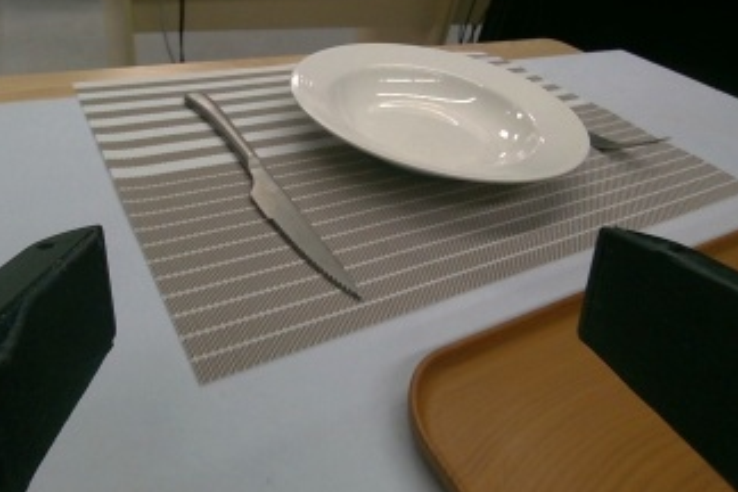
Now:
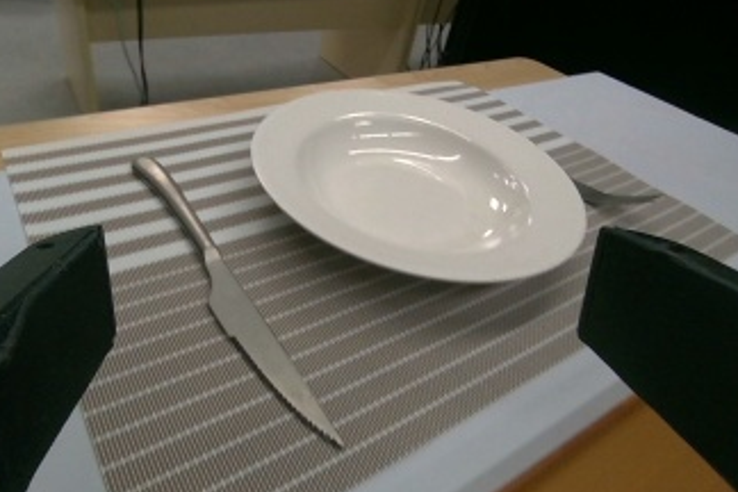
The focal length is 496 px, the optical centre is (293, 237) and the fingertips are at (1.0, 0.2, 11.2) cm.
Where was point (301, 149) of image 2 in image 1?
[334, 86]
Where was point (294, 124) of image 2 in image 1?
[328, 67]
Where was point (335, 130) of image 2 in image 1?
[365, 75]
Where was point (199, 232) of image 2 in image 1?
[243, 147]
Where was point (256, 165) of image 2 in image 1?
[295, 92]
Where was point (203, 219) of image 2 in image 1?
[247, 139]
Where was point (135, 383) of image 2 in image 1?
[189, 244]
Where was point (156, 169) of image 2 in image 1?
[206, 101]
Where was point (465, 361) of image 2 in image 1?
[474, 251]
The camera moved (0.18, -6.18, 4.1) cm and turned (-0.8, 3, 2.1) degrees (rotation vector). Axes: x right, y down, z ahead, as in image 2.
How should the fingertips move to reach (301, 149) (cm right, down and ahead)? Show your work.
In image 1: (334, 86)
Lens distortion: small
Without the rotation = (334, 86) rotated by (0.8, -3, -2.1) degrees = (302, 78)
Disparity in y = 78 - 149 = -71 px
Pixels from centre = 78 - 237 = -159 px
Depth = (focal length * move down - pixels from centre * move ahead) / disparity = (496 * (-6.18) - (-159) * 4.1) / (-71) = (-3065.28 - (-651.9)) / (-71) = -2413.38 / (-71) = 34.0 cm
Right of the camera = (x - centre x) * depth / focal length = (301 - 293) * 34.0 / 496 = 0.5 cm
Down from the camera = (y - centre y) * depth / focal length = (149 - 237) * 34.0 / 496 = -6.0 cm
From the fingertips = (right, down, depth) - fingertips = (0.5, -6.0, 34.0) - (1.0, 0.2, 11.2) = (-0.5, -6.2, 22.8) cm
Between the fingers? no
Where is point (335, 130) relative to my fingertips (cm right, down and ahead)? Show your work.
In image 1: (365, 75)
Lens distortion: small
Without the rotation = (365, 75) rotated by (0.8, -3, -2.1) degrees = (333, 66)
Disparity in y = 66 - 130 = -64 px
Pixels from centre = 66 - 237 = -171 px
Depth = (focal length * move down - pixels from centre * move ahead) / disparity = (496 * (-6.18) - (-171) * 4.1) / (-64) = (-3065.28 - (-701.1)) / (-64) = -2364.18 / (-64) = 36.9 cm
Right of the camera = (x - centre x) * depth / focal length = (335 - 293) * 36.9 / 496 = 3.1 cm
Down from the camera = (y - centre y) * depth / focal length = (130 - 237) * 36.9 / 496 = -8.0 cm
From the fingertips = (right, down, depth) - fingertips = (3.1, -8.0, 36.9) - (1.0, 0.2, 11.2) = (2.1, -8.2, 25.7) cm
Between the fingers? no
